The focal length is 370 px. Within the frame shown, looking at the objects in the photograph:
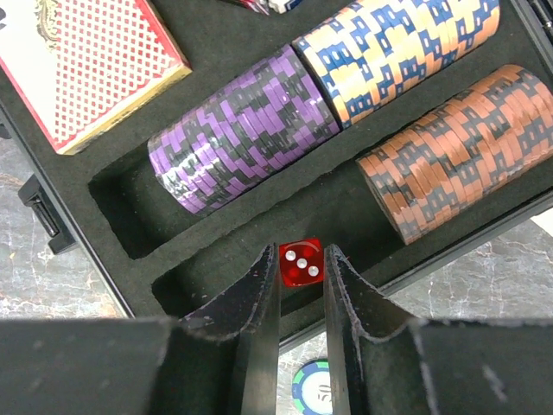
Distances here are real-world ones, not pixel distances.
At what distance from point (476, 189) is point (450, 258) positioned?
31 millimetres

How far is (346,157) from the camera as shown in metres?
0.147

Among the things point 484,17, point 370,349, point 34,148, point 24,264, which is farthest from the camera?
point 24,264

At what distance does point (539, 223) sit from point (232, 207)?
0.505 feet

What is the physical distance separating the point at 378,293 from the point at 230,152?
0.075 m

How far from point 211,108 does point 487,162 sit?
10.1 cm

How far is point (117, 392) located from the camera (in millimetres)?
32

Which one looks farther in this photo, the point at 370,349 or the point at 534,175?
the point at 534,175

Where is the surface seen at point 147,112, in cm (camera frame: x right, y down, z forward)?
(-5.3, -3.9, 15.9)

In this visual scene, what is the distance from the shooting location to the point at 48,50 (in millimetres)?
157

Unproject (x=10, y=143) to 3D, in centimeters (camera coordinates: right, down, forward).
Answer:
(-17.0, -4.1, 25.3)

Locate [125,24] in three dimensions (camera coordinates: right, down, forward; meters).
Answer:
(-0.058, -0.071, 0.150)

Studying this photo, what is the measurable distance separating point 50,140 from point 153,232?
5.7 centimetres

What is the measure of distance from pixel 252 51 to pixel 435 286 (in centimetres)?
15.3

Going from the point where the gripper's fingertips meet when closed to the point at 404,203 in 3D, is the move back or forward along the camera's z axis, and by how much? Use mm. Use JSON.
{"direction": "back", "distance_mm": 20}

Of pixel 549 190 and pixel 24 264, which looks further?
pixel 24 264

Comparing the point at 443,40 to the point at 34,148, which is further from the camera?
the point at 34,148

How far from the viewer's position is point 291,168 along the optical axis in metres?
0.150

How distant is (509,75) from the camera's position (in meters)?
0.127

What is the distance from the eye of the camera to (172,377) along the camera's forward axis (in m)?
0.035

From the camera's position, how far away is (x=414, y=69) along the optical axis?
13.2 centimetres

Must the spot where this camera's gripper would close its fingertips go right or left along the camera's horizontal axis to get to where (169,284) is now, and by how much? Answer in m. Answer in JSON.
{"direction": "left", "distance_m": 0.060}

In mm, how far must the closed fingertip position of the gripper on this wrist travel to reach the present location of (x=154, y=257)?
65

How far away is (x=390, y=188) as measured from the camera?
130mm

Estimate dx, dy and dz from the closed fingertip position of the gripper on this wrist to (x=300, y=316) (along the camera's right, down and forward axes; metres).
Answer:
(-0.001, 0.029, 0.009)

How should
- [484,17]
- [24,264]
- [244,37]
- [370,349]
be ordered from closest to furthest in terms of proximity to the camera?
[370,349] → [484,17] → [244,37] → [24,264]

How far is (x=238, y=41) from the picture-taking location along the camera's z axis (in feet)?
0.495
